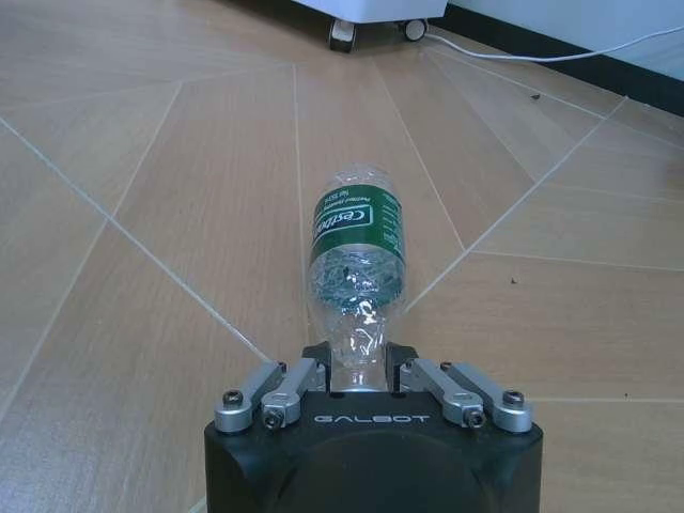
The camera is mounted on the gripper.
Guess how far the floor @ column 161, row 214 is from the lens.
about 32.2 cm
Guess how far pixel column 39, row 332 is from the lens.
about 22.8 cm
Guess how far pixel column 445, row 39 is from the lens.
about 95.2 cm
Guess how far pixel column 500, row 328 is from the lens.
about 29.8 cm
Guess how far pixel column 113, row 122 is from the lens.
about 41.4 cm
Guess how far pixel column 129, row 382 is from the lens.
about 21.7 cm
